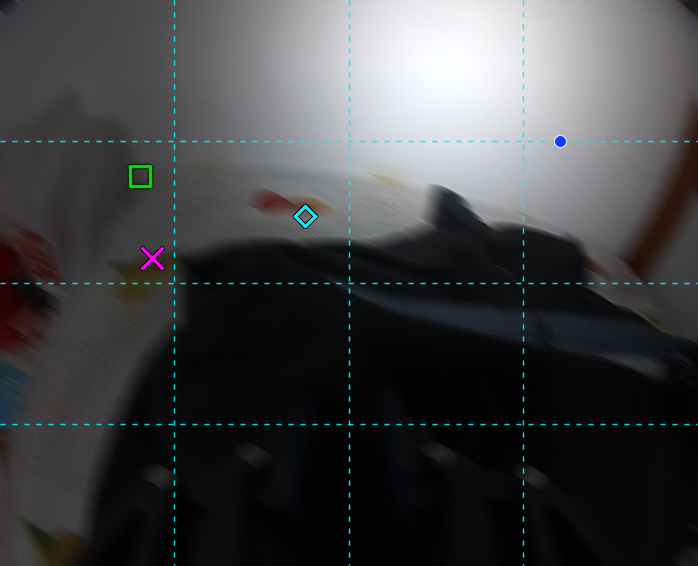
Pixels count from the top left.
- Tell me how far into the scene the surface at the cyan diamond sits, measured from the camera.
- Around 32.4 centimeters
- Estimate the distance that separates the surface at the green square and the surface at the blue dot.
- Around 67.0 centimeters
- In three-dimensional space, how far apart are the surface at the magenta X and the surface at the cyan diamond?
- Around 16.4 centimeters
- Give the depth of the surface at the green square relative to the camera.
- Around 38.3 centimeters
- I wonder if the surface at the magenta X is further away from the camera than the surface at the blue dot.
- No
